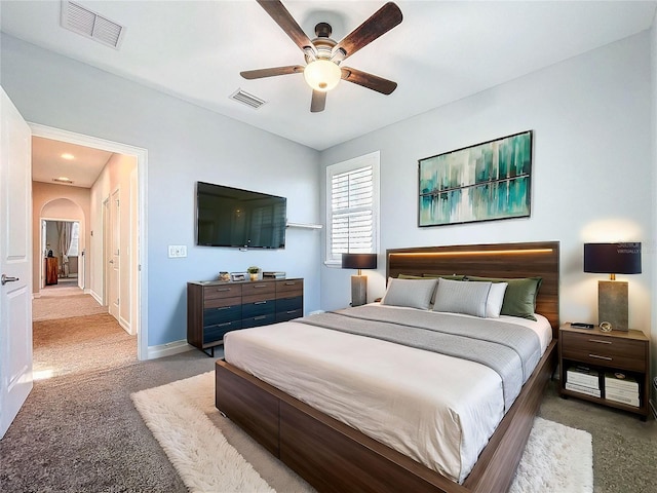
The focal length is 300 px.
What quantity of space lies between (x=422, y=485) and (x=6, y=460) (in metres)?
2.20

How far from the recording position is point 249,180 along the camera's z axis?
4.23m

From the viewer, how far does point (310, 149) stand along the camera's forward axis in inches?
201

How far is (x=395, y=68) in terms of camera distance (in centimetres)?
288

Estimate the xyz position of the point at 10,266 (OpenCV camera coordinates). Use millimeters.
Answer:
(-2206, 139, 2096)

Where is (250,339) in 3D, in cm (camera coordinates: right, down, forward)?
(-50, 60, 195)

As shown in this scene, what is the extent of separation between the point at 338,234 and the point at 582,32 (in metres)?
3.45

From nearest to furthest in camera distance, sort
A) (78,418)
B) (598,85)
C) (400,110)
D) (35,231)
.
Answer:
1. (78,418)
2. (598,85)
3. (400,110)
4. (35,231)

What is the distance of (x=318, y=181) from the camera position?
5223 mm

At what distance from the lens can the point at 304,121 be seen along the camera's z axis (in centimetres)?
412

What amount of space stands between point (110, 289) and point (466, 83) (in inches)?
259

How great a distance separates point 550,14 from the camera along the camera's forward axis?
225cm

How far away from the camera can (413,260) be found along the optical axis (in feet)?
12.6

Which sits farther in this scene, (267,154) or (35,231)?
(35,231)

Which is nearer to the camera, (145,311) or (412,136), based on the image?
(145,311)

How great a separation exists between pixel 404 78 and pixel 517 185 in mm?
1569

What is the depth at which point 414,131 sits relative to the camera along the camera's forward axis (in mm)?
3906

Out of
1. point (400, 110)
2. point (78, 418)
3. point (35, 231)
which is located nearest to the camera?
point (78, 418)

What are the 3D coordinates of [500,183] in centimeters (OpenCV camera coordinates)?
(180, -66, 316)

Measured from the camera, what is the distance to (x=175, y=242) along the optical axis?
348 cm

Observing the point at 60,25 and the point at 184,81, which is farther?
the point at 184,81

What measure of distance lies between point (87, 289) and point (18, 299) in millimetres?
7307

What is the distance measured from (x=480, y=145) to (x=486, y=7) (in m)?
1.39
